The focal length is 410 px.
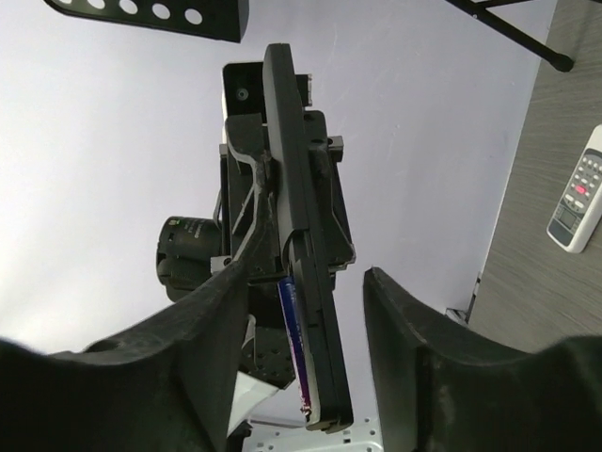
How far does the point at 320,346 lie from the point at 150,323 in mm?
45

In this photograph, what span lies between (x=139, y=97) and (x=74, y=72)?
0.351ft

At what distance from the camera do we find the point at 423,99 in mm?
666

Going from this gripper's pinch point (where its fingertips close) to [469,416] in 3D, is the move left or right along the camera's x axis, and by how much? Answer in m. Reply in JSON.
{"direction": "right", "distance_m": 0.022}

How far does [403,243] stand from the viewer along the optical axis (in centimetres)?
72.5

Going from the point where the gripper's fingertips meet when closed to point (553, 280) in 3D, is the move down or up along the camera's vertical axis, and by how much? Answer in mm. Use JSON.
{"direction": "down", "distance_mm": 46}

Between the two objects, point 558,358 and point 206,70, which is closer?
point 558,358

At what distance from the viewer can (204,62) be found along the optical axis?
0.655 m

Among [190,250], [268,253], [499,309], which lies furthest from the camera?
[499,309]

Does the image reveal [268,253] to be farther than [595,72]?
No

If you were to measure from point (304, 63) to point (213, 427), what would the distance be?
63.9 centimetres

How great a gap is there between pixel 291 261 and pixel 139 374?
79 mm

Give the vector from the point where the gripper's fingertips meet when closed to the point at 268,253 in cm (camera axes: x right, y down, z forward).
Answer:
(-1.7, -0.4, 4.2)

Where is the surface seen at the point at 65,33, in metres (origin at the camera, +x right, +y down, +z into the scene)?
(-0.370, -0.302, 0.645)

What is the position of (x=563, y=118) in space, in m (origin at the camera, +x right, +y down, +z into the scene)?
(0.328, -0.134, 0.494)

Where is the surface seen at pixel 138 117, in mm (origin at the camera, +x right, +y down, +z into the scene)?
(-266, -179, 675)

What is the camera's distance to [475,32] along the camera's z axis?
640mm

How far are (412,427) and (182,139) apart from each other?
2.198ft

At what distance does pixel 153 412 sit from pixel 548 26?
2.290 feet

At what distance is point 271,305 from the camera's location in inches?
12.71

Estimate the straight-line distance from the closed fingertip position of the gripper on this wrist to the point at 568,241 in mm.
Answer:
400

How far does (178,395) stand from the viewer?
0.234 feet

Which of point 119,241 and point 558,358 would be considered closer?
point 558,358

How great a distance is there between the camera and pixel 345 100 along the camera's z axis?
0.667 metres

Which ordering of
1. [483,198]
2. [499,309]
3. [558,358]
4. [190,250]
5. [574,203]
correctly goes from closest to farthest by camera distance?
[558,358] < [190,250] < [574,203] < [499,309] < [483,198]

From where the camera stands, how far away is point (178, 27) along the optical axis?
21.93 inches

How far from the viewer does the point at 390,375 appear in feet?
0.316
